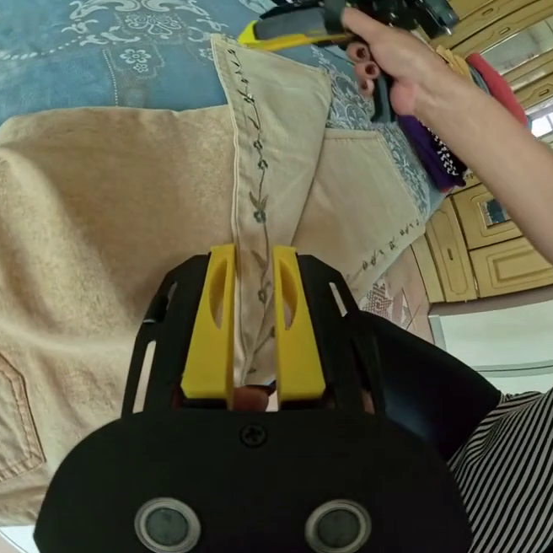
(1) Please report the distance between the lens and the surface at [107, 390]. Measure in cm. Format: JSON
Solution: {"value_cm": 15.6}
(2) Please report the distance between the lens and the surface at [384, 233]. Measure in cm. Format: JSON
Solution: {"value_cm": 43.8}
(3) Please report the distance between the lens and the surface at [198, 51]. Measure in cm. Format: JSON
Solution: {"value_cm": 28.7}
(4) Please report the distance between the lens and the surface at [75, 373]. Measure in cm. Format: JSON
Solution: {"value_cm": 14.3}
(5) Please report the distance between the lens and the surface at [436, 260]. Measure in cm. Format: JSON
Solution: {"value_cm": 192.4}
